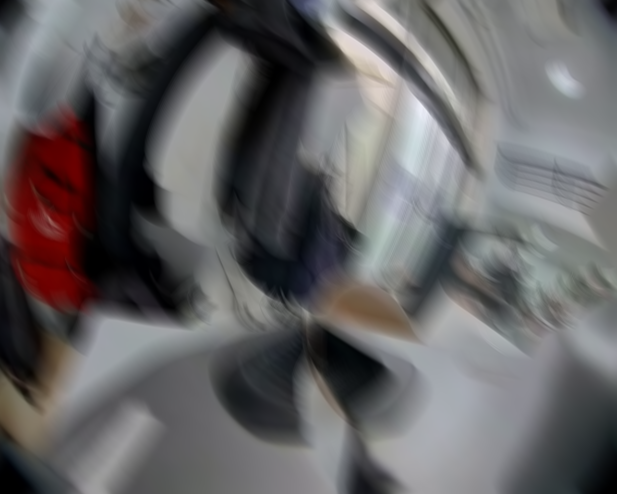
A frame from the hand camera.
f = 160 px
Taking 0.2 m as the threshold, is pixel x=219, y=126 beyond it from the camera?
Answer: yep
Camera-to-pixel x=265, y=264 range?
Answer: 0.579 m, roughly.
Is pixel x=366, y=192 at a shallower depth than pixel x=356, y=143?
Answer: nope
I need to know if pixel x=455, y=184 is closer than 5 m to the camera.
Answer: yep
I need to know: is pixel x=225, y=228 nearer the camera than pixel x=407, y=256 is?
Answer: yep
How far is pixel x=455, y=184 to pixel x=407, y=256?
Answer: It's about 1.503 m.
